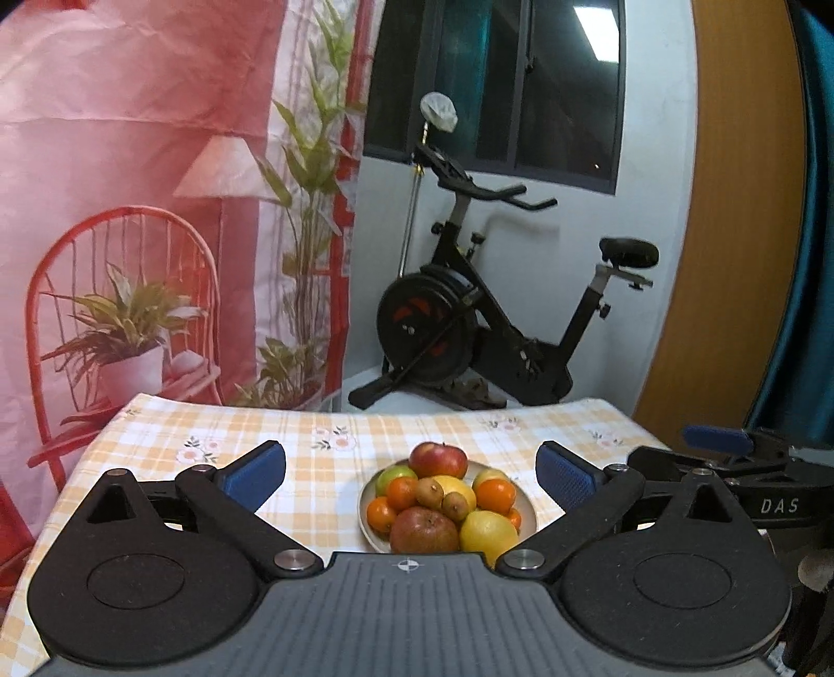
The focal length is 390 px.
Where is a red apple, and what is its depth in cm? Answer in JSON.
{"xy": [438, 460], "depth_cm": 42.4}
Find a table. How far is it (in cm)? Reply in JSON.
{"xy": [323, 433], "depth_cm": 54.8}
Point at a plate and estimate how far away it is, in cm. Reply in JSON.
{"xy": [528, 508], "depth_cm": 40.2}
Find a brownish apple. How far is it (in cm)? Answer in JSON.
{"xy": [424, 530], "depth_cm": 32.5}
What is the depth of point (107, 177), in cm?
40.9
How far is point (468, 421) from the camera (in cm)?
62.0
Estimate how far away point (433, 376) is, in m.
1.617
